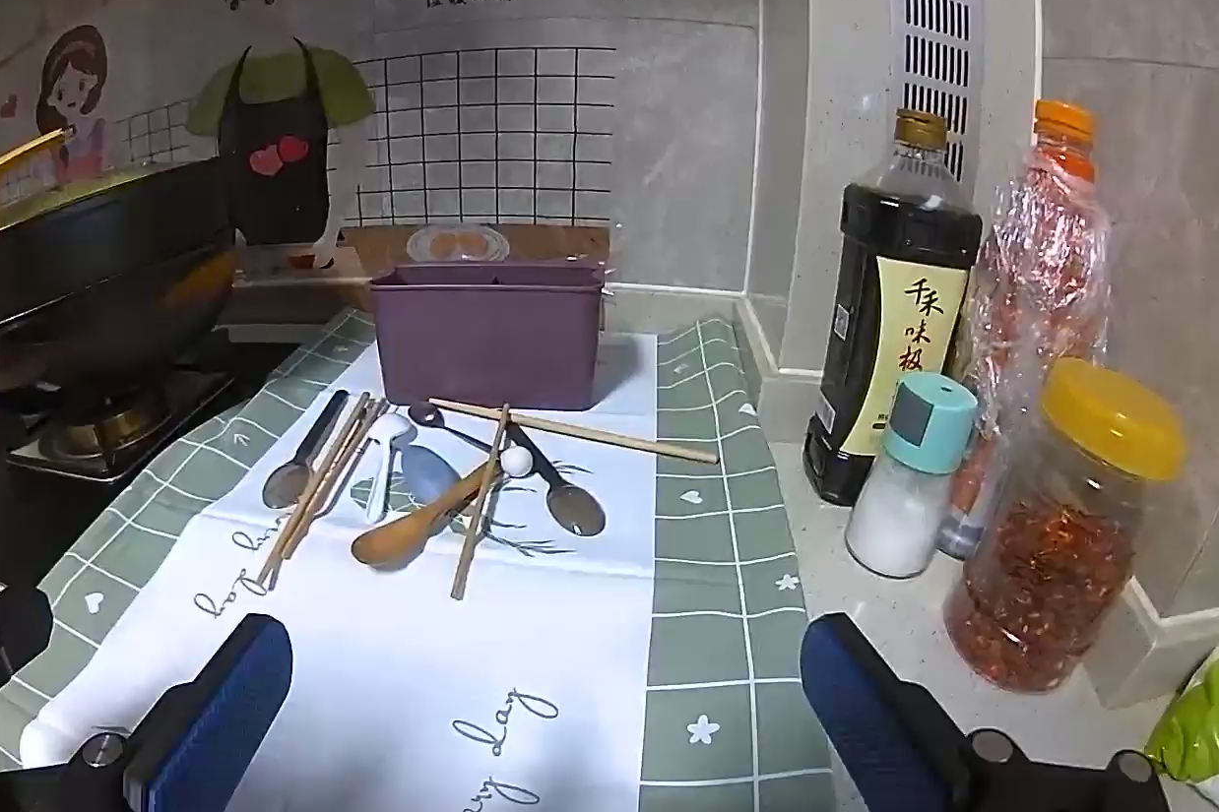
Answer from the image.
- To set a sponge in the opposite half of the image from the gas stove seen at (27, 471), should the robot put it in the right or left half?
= right
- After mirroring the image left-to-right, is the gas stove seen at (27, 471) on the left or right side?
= right
